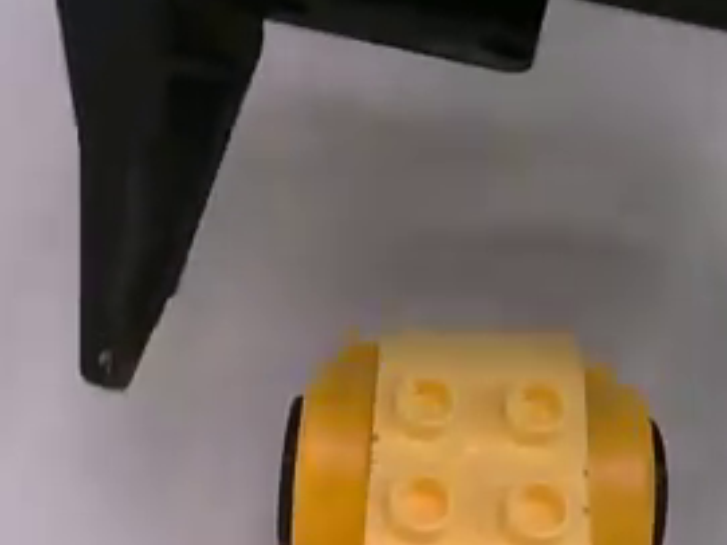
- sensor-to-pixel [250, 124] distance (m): 0.24
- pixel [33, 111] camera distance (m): 0.25
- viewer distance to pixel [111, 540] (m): 0.18
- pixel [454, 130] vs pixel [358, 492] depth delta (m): 0.09
